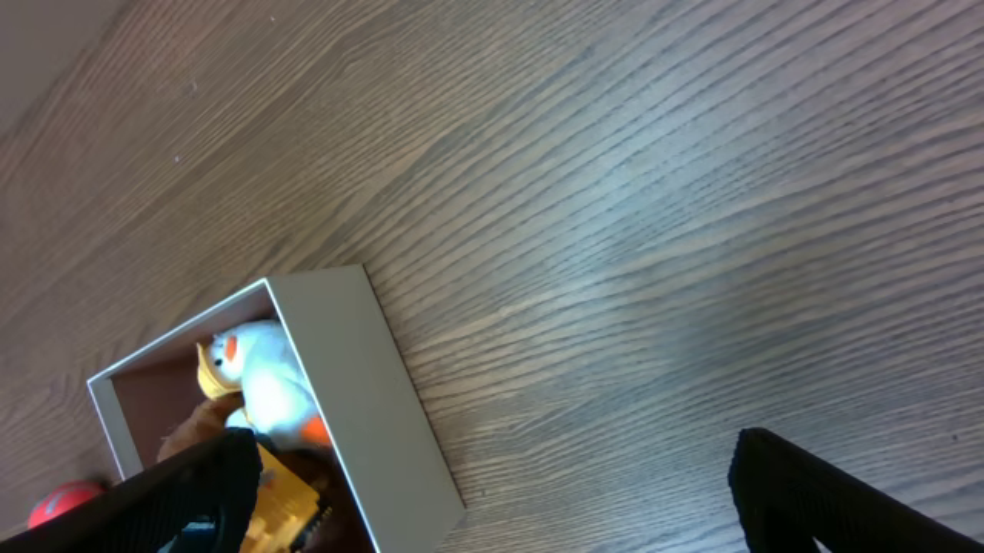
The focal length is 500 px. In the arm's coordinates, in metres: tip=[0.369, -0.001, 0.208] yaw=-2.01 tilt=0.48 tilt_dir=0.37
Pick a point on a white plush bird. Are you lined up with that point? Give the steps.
White plush bird: at (251, 358)
Going straight down, the gripper lands at: (617, 298)
Gap right in the picture ≈ -0.232 m
Gap up in the picture ≈ -0.047 m
Picture right, in the arm's axes = (cos(yaw), sin(yaw)) = (cos(-2.01), sin(-2.01)) = (-0.425, -0.905)
Picture up, in the arm's axes = (-sin(yaw), cos(yaw)) = (0.905, -0.425)
Move = gap right · picture right + gap up · picture up = -0.232 · (-0.425, -0.905) + (-0.047) · (0.905, -0.425) = (0.056, 0.230) m
New position = tip + move = (0.369, -0.001) + (0.056, 0.230) = (0.425, 0.229) m
Length of the move = √(0.056² + 0.230²) = 0.237 m
Lined up (within 0.02 m)? 0.237 ≥ 0.02, so no
